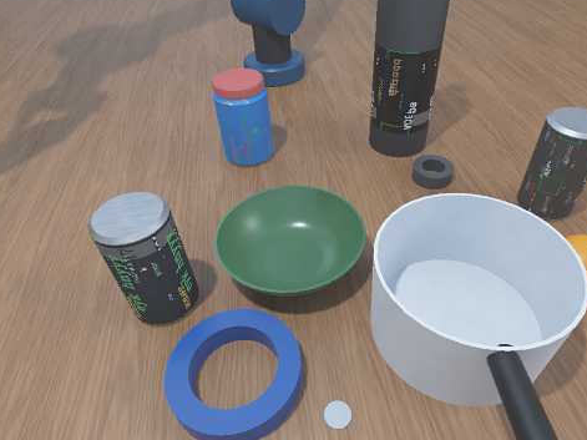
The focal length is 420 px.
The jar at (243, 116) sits 0.558 metres from the camera.
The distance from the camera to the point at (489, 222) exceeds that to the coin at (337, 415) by 0.060 metres.
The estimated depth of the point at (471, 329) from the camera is 0.387 metres.
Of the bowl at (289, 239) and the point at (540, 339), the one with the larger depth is the bowl at (289, 239).
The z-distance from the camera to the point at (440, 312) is 0.405 metres.
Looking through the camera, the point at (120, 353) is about 0.407 metres away.
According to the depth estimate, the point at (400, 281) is 0.437 metres from the camera.
